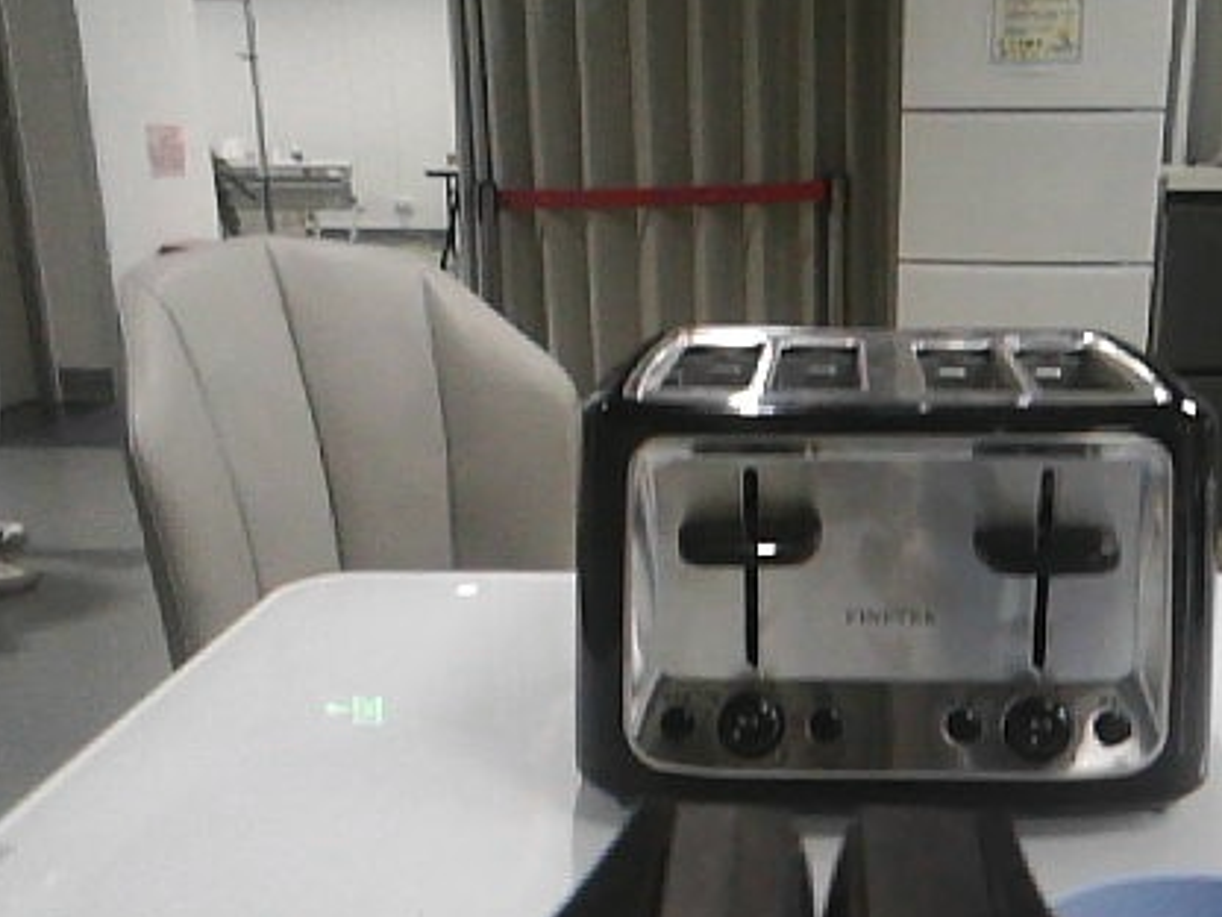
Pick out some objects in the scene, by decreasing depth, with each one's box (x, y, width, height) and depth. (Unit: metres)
1. beige chair: [120, 238, 459, 423]; 1.584 m
2. silver black toaster: [579, 326, 634, 485]; 0.569 m

